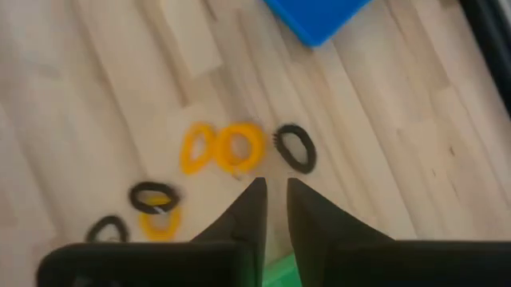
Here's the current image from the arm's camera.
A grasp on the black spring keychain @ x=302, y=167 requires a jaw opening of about 35 millimetres.
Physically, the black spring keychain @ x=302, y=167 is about 57 millimetres in length.
